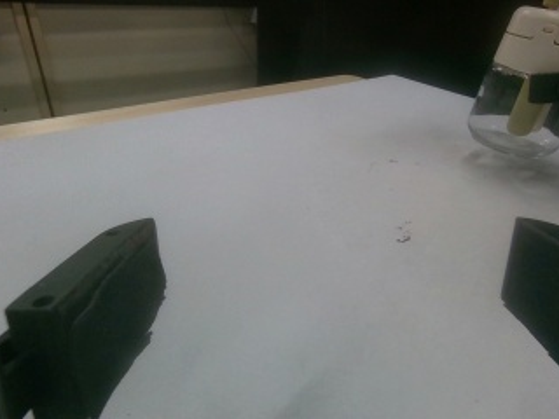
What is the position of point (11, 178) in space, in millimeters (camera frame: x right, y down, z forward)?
(-202, -23, 292)

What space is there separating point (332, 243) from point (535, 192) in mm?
214

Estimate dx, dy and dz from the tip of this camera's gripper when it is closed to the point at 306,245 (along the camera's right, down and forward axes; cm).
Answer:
(0.4, 1.6, 13.3)

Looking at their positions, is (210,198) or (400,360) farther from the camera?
(210,198)

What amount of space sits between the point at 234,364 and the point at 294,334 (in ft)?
0.107

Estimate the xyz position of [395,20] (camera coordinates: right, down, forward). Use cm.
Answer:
(27.0, -44.0, 86.7)

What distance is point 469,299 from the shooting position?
213 millimetres

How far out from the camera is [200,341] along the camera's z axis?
7.08 inches

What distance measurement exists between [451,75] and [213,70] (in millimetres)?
1195

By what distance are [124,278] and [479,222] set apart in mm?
277

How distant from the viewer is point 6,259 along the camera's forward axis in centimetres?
21.9

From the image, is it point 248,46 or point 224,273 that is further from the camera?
point 248,46

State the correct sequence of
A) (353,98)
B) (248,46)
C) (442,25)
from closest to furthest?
1. (353,98)
2. (442,25)
3. (248,46)

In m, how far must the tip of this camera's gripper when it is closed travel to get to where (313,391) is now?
0.085

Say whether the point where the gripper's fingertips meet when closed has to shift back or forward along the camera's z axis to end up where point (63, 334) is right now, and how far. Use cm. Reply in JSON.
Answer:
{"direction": "back", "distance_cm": 5.5}

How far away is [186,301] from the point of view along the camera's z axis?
20.1 cm

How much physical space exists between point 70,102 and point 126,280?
1.552 meters

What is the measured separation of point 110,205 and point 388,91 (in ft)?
1.541

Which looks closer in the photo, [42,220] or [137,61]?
[42,220]

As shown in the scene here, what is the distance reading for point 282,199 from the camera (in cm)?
29.2

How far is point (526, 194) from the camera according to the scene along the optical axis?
0.327 meters

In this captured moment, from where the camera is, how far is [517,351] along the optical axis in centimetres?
18.4

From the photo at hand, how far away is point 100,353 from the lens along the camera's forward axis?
6.6 centimetres

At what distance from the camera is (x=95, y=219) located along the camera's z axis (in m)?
0.256

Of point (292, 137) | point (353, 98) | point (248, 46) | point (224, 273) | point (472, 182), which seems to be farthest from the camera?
point (248, 46)

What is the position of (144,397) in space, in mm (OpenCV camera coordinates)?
(-55, 76, 156)

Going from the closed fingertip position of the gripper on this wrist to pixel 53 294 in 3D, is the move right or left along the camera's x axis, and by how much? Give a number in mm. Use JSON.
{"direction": "left", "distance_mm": 49}
